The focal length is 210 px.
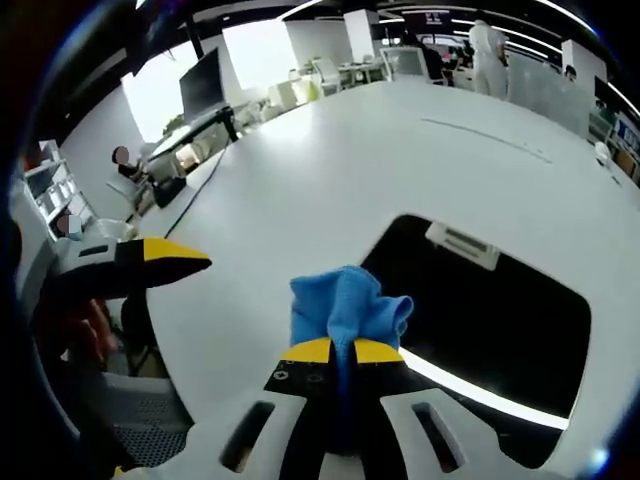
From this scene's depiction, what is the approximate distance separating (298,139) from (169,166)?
1.700m

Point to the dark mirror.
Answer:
(490, 320)

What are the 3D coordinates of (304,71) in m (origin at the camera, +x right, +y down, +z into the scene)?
(-0.569, -3.343, 3.043)

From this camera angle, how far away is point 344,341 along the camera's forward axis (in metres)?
0.103

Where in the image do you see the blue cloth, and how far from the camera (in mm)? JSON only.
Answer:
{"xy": [345, 305], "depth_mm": 117}

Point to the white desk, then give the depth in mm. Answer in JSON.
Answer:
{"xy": [330, 160], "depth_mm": 299}

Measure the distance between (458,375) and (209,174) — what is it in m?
0.530

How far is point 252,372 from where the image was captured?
12.8cm

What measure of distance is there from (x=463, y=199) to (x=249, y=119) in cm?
522.5

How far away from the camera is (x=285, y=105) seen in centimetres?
382.8

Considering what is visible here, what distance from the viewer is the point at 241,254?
0.209m

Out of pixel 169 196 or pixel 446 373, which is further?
pixel 169 196

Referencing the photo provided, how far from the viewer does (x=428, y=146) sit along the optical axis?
0.928 feet

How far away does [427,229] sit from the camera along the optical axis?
0.175m

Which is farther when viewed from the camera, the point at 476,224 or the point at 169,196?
the point at 169,196

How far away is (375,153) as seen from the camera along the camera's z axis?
29.0cm

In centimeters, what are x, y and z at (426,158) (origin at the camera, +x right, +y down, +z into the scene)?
(13.0, -12.1, 26.0)

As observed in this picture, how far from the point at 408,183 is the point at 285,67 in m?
5.576

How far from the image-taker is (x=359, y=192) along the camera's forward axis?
23.4 cm

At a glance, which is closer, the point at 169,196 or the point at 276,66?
the point at 169,196
